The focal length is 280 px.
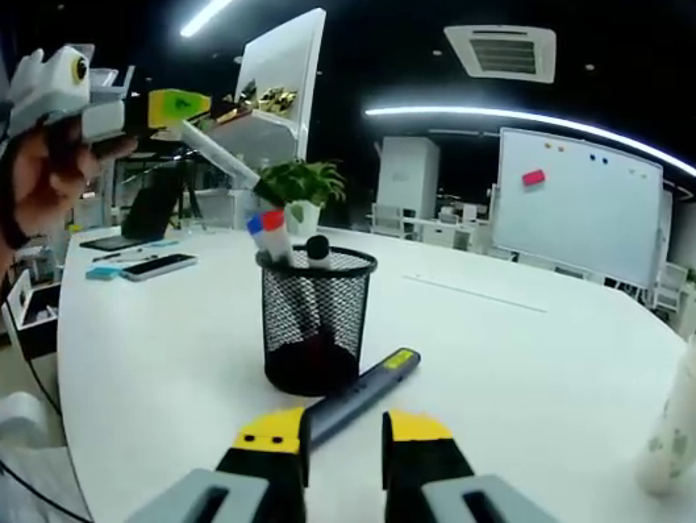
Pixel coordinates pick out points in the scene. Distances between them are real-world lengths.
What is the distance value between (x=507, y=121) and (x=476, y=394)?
5208 mm

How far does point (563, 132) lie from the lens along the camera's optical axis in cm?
317.1

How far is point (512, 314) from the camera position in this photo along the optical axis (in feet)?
1.268

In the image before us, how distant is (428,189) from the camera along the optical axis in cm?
580.4

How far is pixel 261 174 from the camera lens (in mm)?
1064

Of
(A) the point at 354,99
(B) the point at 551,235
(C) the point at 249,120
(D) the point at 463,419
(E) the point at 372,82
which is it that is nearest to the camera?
(D) the point at 463,419

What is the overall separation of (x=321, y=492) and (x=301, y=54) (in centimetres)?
170.5

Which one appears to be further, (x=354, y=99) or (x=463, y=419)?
(x=354, y=99)

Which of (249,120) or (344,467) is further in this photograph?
(249,120)

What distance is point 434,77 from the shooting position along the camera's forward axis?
9.342 ft

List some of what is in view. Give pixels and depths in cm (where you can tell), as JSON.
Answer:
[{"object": "plant pot", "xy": [300, 216], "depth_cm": 98.6}, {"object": "whiteboard marker", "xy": [221, 154]}, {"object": "phone", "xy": [158, 266], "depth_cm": 43.1}, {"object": "laptop", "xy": [146, 212], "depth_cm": 79.5}, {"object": "black mesh pen holder", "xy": [316, 318]}, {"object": "white table", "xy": [547, 357], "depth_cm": 24.8}]

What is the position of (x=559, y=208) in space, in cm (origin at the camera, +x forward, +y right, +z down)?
(96.2, 94.9, -25.4)

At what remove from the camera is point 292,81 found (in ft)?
4.139

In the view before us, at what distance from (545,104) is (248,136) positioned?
12.299ft

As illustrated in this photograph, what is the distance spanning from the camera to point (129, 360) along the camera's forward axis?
7.15 inches

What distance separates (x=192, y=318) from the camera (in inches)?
11.25

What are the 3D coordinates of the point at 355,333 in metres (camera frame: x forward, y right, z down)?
(0.190, 0.006, 0.051)

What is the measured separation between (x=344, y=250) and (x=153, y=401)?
0.200 metres
